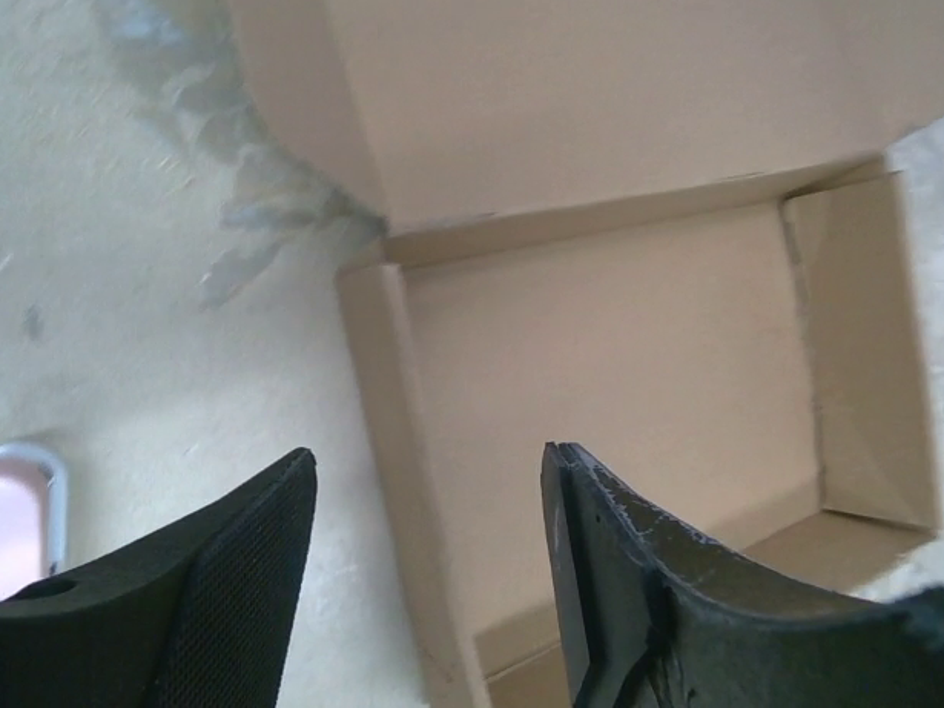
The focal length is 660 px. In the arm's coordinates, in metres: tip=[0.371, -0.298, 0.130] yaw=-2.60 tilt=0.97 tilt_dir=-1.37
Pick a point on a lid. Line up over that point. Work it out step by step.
Lid: pixel (484, 92)
Going straight down, the gripper lands at: (320, 419)
Error right in the picture ~ 0.044 m
Error up in the picture ~ 0.115 m
Picture right, in the arm's axes = (cos(yaw), sin(yaw)) = (cos(-2.60), sin(-2.60)) = (-0.857, -0.516)
Picture up, in the arm's axes = (-sin(yaw), cos(yaw)) = (0.516, -0.857)
Move = error right * picture right + error up * picture up = 0.044 * (-0.857, -0.516) + 0.115 * (0.516, -0.857) = (0.022, -0.121) m
New position = tip + move = (0.371, -0.298) + (0.022, -0.121) = (0.393, -0.419) m
Distance to move = sqrt(0.022**2 + (-0.121)**2) = 0.123 m
Lined up already (within 0.02 m)? 0.123 >= 0.02, so no
